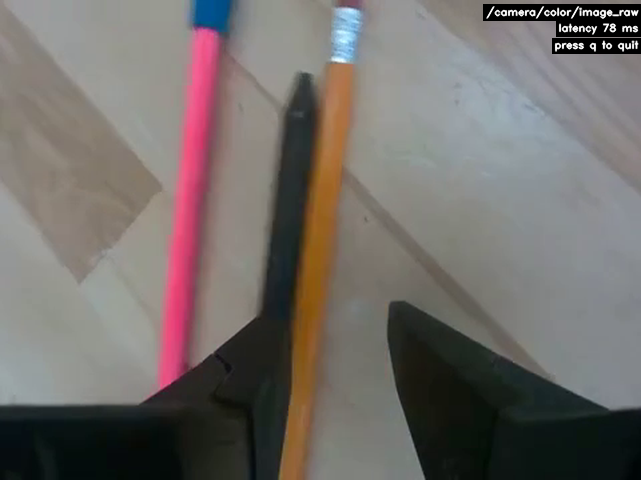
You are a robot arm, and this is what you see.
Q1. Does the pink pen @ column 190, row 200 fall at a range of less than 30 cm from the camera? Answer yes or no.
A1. Yes

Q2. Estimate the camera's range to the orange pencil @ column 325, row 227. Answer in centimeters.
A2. Approximately 11.8 cm

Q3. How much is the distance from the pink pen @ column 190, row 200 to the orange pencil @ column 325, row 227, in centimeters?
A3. Approximately 4.3 cm

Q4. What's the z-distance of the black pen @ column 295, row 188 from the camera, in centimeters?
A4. Approximately 12.0 cm

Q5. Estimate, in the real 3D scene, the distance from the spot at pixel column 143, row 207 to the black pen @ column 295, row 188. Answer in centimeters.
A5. Approximately 5.2 cm

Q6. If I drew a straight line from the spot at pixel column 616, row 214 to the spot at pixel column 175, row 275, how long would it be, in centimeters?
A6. Approximately 11.8 cm

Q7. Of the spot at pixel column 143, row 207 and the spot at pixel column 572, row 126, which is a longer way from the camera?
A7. The spot at pixel column 143, row 207

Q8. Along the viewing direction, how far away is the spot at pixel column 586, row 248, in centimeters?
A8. Approximately 10.6 cm

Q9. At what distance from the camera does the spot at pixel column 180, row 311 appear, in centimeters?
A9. Approximately 13.0 cm

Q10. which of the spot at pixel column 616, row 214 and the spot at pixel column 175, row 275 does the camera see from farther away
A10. The spot at pixel column 175, row 275

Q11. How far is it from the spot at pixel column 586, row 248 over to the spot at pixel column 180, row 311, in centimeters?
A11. Approximately 11.1 cm

